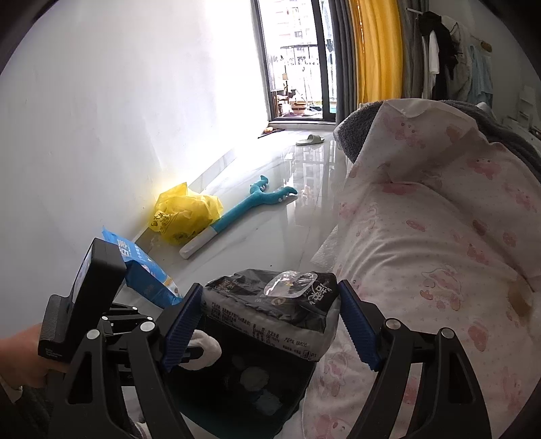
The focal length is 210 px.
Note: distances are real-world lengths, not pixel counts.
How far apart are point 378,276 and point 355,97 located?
1.774 m

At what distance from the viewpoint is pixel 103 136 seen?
553 mm

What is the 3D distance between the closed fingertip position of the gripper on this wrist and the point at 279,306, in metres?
0.035

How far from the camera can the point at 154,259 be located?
83.9cm

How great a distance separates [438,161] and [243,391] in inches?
25.82

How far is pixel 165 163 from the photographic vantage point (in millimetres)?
913

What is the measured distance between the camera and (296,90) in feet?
8.363

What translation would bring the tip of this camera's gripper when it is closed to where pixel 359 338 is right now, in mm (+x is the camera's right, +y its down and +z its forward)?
(39, 13, -52)

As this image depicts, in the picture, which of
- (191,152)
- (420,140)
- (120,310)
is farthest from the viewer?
(191,152)

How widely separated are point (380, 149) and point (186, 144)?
1049 mm

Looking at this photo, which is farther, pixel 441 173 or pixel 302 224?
pixel 302 224

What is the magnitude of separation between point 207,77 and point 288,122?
1147 mm

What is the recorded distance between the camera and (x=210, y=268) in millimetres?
773

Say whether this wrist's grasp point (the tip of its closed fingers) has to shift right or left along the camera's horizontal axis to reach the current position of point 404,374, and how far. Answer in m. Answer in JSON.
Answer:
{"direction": "right", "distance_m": 0.042}

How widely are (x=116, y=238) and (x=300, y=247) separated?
0.661 metres

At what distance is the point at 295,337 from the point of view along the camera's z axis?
8.0cm

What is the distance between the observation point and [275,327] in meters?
0.085

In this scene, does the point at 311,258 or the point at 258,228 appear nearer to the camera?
the point at 311,258

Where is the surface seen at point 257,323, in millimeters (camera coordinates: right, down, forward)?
(-6, 45, 89)

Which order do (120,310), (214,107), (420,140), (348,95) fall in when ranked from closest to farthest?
(120,310) < (420,140) < (214,107) < (348,95)

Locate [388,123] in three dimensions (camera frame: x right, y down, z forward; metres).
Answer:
(0.182, -0.160, 0.250)

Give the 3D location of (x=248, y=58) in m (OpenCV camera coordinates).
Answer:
(-0.195, -1.527, 1.411)

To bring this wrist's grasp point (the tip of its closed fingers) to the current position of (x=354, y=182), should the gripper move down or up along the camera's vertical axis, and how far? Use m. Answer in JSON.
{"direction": "up", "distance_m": 0.112}

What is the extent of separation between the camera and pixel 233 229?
3.049ft

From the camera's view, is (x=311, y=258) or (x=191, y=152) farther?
(x=191, y=152)

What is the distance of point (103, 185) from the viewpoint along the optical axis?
0.611 meters

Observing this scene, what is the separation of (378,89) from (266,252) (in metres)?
1.624
